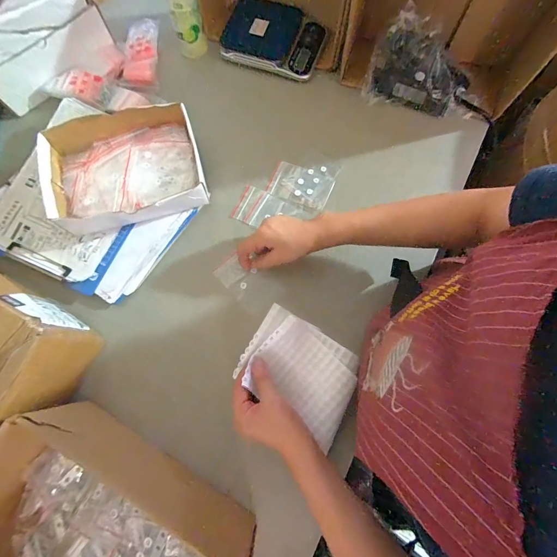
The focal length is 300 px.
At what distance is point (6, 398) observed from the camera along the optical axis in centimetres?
35.4

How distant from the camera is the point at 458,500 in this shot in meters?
0.194

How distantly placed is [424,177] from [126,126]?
1.746 ft

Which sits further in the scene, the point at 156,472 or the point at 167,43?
the point at 167,43

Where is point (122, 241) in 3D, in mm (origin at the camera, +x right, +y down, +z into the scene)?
(-267, -64, 520)

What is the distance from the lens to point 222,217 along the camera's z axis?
54.3 centimetres

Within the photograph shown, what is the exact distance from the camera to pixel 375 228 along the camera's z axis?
424 millimetres

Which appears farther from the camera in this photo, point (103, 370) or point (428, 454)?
point (103, 370)

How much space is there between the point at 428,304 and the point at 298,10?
671 mm

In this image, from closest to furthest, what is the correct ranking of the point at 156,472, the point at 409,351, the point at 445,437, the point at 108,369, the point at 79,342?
1. the point at 445,437
2. the point at 409,351
3. the point at 156,472
4. the point at 79,342
5. the point at 108,369

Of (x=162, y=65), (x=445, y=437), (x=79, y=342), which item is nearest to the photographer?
(x=445, y=437)

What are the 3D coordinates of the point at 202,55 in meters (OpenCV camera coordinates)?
(-0.161, -0.472, 0.643)

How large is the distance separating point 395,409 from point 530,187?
0.255 meters

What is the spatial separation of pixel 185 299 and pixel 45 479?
295mm

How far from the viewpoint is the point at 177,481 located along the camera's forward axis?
39.8cm

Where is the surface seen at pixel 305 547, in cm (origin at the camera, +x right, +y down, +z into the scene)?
(3.9, 38.9, 43.9)

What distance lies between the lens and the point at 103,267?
20.02 inches

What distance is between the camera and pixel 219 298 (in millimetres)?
511

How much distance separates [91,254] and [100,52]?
44.5cm

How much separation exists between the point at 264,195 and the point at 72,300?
14.51 inches

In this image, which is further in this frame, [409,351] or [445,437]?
[409,351]

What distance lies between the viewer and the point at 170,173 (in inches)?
20.39

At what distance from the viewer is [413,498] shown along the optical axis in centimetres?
22.0
